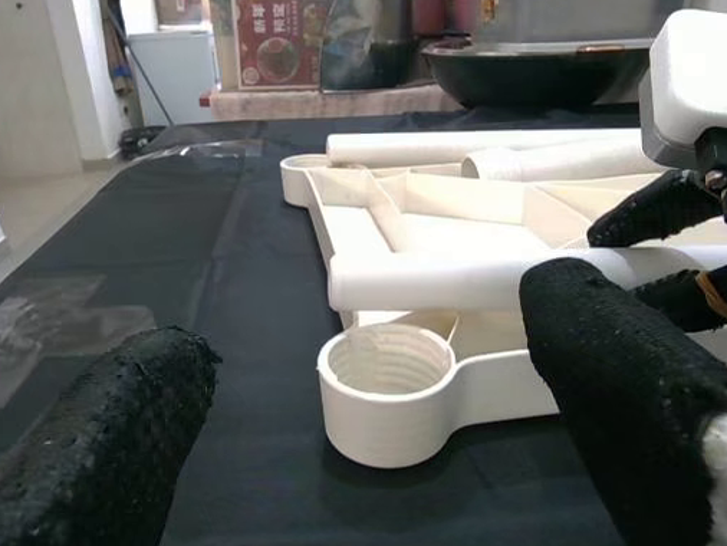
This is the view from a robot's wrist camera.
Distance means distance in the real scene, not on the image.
est. distance point (x=58, y=252) to point (x=322, y=489): 334 millimetres
distant one of point (x=28, y=391), point (x=516, y=181): point (x=516, y=181)
distance between point (x=28, y=391) and point (x=131, y=533): 253 millimetres
sensor-to-point (x=322, y=489) distance: 219 millimetres
point (x=128, y=344) to point (x=516, y=181) dist: 425 millimetres
point (x=75, y=423) z distance from camera: 67 millimetres
